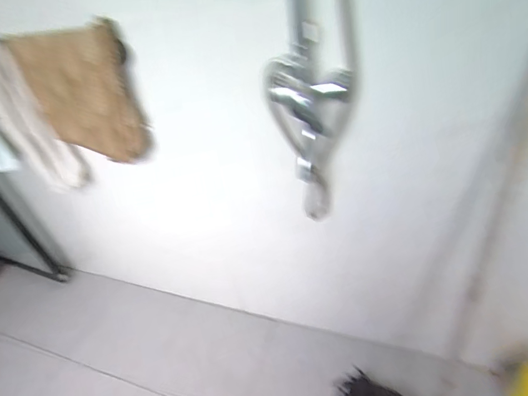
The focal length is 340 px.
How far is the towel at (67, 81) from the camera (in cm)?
90.7
